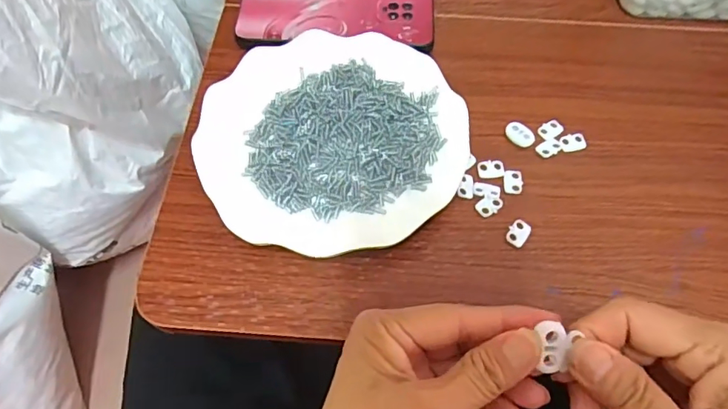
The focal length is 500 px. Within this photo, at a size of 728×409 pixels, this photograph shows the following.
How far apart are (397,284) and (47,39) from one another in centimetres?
47.6

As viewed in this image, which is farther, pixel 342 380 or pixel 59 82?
pixel 59 82

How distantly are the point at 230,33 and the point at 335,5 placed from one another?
93 mm

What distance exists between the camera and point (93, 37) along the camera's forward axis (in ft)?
1.92

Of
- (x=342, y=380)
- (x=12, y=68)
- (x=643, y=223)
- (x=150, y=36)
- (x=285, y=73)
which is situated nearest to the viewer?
(x=342, y=380)

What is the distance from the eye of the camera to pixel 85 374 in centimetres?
78.0

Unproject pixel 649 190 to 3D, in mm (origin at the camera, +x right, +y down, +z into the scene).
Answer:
(201, -10, 353)

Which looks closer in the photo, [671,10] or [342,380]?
[342,380]

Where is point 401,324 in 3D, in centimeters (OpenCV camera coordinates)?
(1.7, 5.4, 22.7)

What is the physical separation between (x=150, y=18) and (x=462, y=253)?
55.9cm

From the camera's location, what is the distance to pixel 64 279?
0.75 m

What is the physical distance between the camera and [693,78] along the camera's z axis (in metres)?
0.41

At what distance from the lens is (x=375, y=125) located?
1.194ft

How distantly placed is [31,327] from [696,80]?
30.62 inches

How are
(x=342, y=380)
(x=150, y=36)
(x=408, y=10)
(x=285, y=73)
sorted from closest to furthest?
(x=342, y=380) < (x=285, y=73) < (x=408, y=10) < (x=150, y=36)

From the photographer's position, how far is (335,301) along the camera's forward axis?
317mm

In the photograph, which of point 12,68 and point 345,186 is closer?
point 345,186

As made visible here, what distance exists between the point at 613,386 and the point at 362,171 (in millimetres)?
200

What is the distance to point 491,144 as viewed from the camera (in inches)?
14.66

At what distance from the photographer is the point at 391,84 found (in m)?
0.38

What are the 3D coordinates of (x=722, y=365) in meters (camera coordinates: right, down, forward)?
(0.141, 0.063, 0.198)

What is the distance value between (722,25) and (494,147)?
0.25m

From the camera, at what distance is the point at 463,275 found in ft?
1.07
